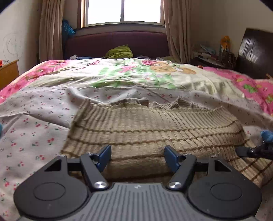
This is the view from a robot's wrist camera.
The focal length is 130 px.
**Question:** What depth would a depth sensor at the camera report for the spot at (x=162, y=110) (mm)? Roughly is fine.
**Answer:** 260mm

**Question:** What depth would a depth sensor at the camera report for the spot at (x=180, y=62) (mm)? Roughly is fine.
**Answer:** 1527mm

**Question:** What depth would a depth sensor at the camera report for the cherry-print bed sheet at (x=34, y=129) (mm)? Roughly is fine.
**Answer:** 204mm

